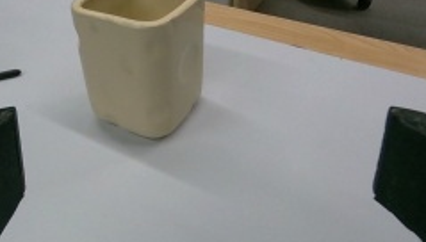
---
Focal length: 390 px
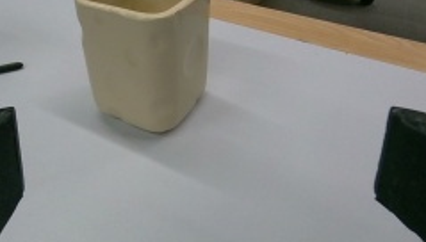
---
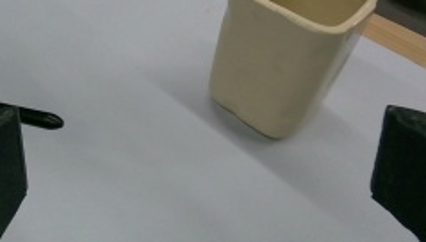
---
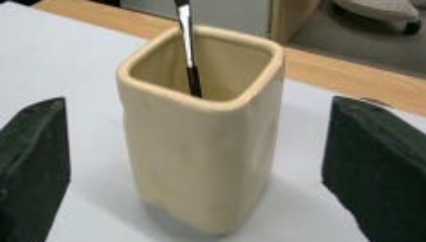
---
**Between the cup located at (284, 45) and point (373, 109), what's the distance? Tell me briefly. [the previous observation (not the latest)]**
roughly 15.1 cm

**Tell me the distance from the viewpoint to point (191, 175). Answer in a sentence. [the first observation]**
I'd estimate 29.0 cm.

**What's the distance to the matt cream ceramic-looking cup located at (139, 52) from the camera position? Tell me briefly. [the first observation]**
Roughly 25.1 cm.

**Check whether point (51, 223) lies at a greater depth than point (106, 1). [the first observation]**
Nope

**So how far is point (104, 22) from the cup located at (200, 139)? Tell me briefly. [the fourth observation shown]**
~42.2 cm

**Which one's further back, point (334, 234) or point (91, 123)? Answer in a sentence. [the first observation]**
Point (91, 123), it's more distant.

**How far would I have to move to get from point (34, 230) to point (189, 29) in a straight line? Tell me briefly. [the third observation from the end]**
approx 16.9 cm

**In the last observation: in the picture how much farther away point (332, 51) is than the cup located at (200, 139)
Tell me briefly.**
Just about 145.3 cm.

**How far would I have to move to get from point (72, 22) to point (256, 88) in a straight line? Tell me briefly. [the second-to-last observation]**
Close to 20.5 cm.

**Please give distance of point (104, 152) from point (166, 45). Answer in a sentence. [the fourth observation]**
That's roughly 11.9 cm.

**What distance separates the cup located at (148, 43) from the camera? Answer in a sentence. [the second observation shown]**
It's 24.6 cm away.

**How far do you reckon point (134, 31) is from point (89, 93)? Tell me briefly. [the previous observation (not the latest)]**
Around 9.5 cm.

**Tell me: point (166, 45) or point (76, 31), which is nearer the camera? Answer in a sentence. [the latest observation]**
It's point (166, 45).

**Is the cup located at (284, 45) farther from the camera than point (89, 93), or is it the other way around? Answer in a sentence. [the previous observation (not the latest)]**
My answer is point (89, 93).

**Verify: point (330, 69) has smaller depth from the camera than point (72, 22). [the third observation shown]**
Yep

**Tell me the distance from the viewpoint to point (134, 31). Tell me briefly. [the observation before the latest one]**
About 37.3 cm.

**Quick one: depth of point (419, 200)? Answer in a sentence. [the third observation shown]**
The depth is 8.8 cm.

